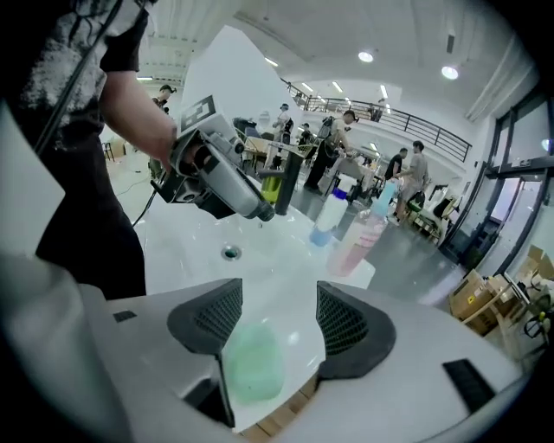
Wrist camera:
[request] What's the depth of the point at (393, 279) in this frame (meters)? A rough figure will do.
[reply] approximately 1.12m
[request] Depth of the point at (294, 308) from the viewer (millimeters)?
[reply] approximately 213mm
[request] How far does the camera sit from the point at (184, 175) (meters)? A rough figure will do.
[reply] approximately 0.13m
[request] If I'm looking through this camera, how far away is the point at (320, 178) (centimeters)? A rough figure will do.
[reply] approximately 223cm
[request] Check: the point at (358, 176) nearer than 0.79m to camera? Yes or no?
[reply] no
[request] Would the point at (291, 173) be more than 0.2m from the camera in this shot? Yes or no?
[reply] yes
